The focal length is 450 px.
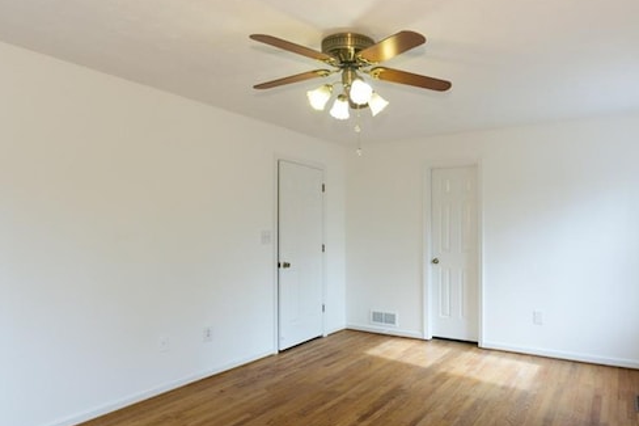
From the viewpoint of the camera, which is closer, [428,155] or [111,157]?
[111,157]

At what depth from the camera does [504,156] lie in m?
4.73

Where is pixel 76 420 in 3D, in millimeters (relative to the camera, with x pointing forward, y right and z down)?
(2964, -1615, 1379)

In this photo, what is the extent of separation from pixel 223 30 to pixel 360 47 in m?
0.75

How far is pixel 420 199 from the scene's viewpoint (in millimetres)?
5269

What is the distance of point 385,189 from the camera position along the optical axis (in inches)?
218

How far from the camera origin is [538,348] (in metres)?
4.50

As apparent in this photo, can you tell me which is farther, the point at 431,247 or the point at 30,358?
the point at 431,247

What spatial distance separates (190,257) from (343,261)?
96.4 inches

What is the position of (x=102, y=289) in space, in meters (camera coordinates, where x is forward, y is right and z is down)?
(3.16, -1.52, 0.54)

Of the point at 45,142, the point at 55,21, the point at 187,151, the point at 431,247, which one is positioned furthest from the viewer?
the point at 431,247

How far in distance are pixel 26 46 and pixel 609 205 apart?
4.79m

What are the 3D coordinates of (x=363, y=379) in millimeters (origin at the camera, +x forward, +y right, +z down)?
(3864, 385, 1457)

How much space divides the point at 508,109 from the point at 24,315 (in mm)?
4004

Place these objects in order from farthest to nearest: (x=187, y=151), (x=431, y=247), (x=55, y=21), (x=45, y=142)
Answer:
(x=431, y=247) → (x=187, y=151) → (x=45, y=142) → (x=55, y=21)

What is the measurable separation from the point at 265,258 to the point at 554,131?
317 cm

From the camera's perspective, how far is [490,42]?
2576 millimetres

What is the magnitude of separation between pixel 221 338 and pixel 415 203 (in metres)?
2.70

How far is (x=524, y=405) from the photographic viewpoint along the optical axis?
3.26 m

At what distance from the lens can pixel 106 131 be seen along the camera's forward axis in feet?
10.5

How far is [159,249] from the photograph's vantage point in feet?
11.6

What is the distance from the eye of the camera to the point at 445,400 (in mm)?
3369

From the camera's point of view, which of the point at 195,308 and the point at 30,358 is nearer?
the point at 30,358
